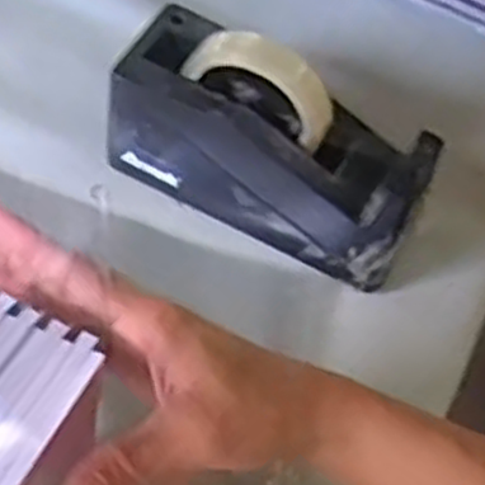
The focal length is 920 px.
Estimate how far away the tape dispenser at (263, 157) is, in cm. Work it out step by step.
Opposite edges: (114, 66), (415, 216)
Actual size ≈ 21.0 cm
Size in pixels = sqrt((415 - 114)^2 + (216 - 66)^2) = 336 px
Depth = focal length * actual size / size in pixels = 920 * 21.0 / 336 = 57.5 cm
